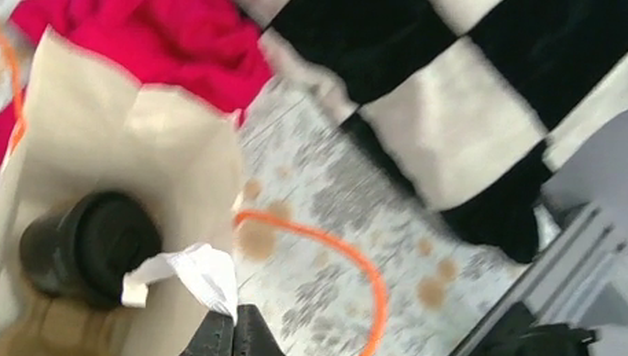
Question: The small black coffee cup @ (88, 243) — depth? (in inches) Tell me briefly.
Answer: Depth: 16.0 in.

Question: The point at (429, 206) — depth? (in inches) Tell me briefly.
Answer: Depth: 27.7 in.

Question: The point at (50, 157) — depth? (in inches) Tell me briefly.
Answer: Depth: 16.0 in.

